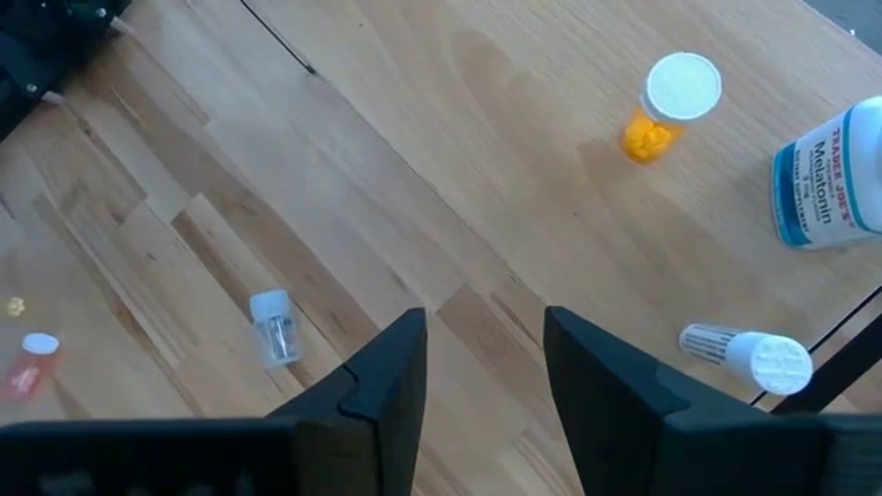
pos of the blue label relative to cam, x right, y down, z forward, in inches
(5.7, -1.0, 6.5)
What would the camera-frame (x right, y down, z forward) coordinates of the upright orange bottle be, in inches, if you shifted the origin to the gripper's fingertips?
(2.7, -2.7, 2.2)
